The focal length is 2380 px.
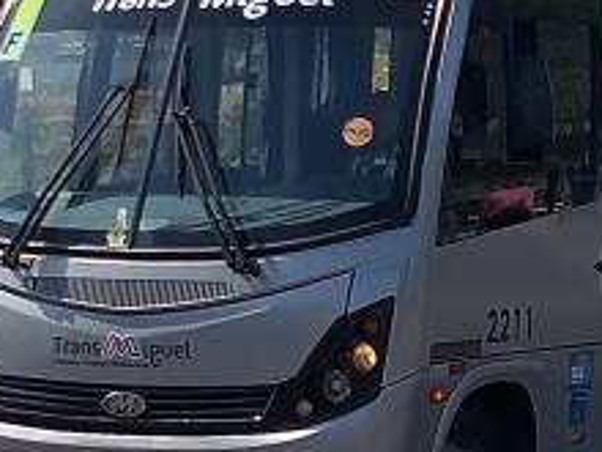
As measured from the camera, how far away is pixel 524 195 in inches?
434

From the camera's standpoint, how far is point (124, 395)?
10.4m

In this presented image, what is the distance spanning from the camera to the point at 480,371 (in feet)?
35.1

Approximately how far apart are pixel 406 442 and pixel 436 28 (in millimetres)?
1832

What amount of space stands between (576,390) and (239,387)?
214 cm

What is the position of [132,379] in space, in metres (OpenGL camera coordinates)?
(-0.72, -0.66, -10.33)

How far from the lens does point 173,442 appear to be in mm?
10241

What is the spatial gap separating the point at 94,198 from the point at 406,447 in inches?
70.3

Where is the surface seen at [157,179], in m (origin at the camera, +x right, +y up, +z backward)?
(-0.63, 0.20, -10.56)

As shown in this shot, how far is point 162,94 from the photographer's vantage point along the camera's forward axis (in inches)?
421

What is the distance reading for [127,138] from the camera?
35.0 ft

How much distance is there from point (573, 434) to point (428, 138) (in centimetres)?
201

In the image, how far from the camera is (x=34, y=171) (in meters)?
10.8

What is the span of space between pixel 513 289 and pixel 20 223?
2252mm

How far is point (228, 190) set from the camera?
10.4 m

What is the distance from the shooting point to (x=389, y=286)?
10118 millimetres

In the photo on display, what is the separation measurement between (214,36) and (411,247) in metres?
1.38

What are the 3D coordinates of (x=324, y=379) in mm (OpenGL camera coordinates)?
(99, -646, -10078)
